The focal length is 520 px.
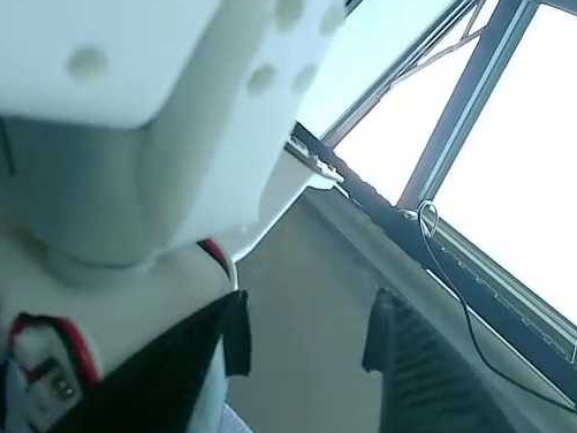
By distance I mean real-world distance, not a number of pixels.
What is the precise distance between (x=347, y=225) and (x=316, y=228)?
0.06 m

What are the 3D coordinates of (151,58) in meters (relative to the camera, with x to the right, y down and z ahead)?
(-0.020, -0.024, 0.077)

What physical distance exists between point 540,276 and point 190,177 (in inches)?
28.59

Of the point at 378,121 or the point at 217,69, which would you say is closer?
the point at 217,69

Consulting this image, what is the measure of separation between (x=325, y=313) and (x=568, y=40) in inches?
22.81

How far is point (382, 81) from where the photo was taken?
831mm

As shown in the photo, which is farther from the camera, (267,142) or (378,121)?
(378,121)

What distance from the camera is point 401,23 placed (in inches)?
31.16

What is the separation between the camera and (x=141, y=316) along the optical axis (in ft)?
0.41

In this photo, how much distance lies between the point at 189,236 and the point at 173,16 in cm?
4.6

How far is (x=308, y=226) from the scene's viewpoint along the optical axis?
60.8 cm

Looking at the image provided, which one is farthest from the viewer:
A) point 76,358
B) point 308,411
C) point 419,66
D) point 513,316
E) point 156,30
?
point 419,66

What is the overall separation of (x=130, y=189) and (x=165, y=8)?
0.142 feet

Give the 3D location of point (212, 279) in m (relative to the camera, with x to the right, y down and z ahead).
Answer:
(-0.020, 0.017, 0.139)

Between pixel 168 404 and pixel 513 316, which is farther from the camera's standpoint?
pixel 513 316

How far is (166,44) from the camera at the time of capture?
0.08 m

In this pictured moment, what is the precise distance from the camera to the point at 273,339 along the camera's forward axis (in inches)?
22.64

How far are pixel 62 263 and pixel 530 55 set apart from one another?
0.86m

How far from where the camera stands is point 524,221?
0.75m

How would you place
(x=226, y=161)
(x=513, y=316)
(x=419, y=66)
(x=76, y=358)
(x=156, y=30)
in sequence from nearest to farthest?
(x=156, y=30) → (x=226, y=161) → (x=76, y=358) → (x=513, y=316) → (x=419, y=66)

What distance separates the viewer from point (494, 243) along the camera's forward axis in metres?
0.77

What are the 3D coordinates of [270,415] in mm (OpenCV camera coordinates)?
(-19, 205, 542)

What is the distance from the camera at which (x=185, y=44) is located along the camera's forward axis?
79mm
